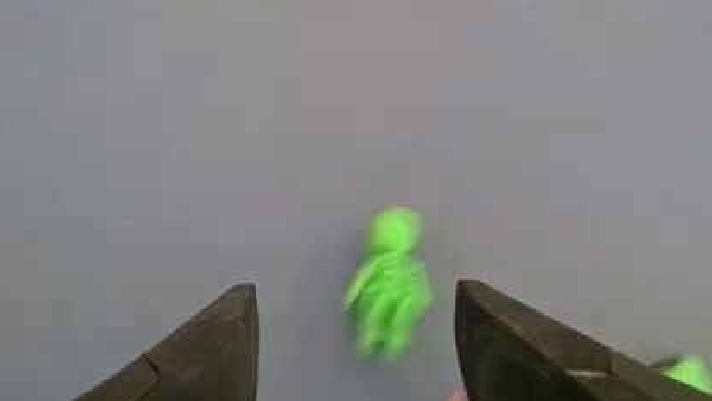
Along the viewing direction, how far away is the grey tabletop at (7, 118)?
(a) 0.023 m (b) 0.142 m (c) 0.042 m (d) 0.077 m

(b) 0.142 m

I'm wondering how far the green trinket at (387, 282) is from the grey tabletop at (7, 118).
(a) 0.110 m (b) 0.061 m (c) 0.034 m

(a) 0.110 m

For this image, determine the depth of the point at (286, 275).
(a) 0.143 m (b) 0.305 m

(a) 0.143 m

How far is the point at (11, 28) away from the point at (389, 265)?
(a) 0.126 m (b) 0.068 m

(a) 0.126 m

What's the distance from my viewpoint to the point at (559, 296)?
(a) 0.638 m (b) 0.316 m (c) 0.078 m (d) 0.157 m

(d) 0.157 m

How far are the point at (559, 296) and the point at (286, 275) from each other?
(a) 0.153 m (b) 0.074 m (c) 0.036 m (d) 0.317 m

(b) 0.074 m

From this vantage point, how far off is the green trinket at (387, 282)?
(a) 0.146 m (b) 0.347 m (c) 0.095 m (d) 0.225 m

(a) 0.146 m

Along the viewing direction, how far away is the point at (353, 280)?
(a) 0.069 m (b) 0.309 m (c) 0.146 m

(c) 0.146 m

